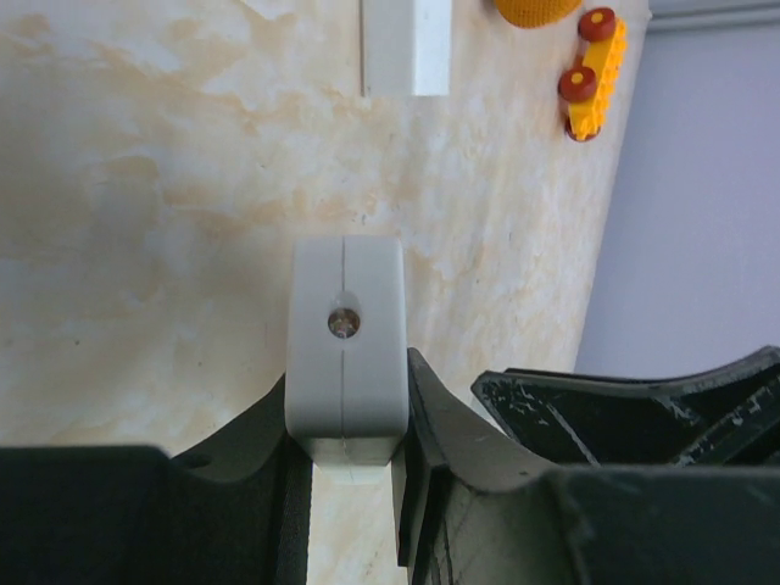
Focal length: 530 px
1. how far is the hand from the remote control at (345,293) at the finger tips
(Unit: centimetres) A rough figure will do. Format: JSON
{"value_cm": 6}
